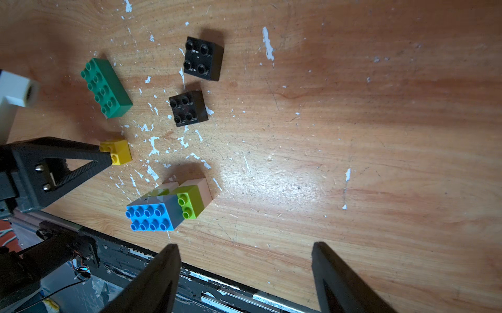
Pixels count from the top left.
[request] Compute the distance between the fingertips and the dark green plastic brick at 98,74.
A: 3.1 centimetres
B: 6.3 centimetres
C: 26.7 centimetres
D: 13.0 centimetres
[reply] C: 26.7 centimetres
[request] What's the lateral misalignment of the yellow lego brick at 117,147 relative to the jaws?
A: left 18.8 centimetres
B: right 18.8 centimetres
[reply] A: left 18.8 centimetres
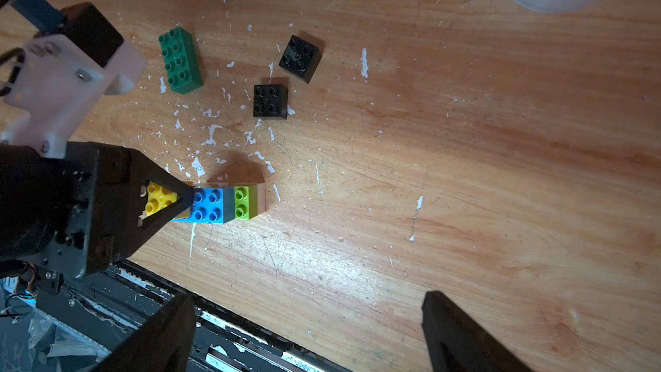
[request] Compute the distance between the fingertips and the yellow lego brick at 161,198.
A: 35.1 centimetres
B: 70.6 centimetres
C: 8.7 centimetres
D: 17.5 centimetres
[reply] D: 17.5 centimetres
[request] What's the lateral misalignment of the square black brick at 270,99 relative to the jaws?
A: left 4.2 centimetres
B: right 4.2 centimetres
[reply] A: left 4.2 centimetres
